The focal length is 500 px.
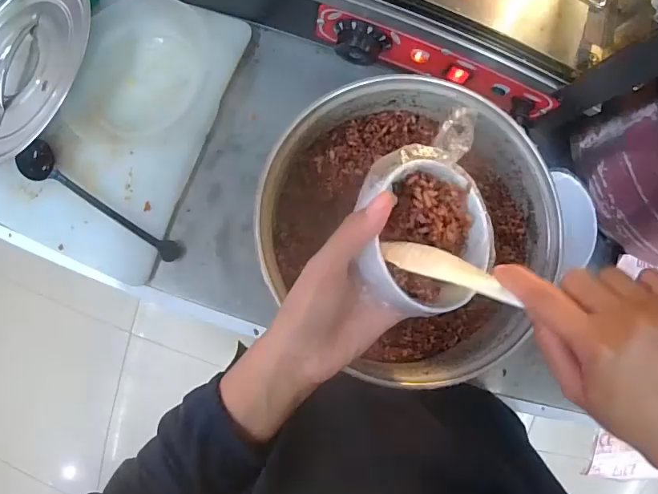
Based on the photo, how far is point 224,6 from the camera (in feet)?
1.52

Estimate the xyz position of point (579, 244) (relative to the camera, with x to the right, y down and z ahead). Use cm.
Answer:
(25.7, -0.2, 46.5)

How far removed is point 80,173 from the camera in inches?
17.55

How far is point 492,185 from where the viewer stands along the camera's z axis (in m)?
0.42

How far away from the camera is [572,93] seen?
1.301 feet

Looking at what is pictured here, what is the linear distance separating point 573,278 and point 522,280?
2.8cm

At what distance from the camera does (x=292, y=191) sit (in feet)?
1.37

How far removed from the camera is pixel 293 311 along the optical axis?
284 mm

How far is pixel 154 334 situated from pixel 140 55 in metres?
0.99

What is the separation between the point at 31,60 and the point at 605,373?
577 millimetres

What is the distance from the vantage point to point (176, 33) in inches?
17.85

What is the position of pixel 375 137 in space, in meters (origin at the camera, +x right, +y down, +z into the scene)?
(0.040, -0.094, 0.419)

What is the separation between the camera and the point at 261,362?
0.975 ft

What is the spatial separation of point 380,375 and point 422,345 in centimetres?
10.0

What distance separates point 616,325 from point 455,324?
9.09 inches

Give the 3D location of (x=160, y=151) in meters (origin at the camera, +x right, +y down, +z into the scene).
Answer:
(-0.163, -0.092, 0.454)

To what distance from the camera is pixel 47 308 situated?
1241 millimetres
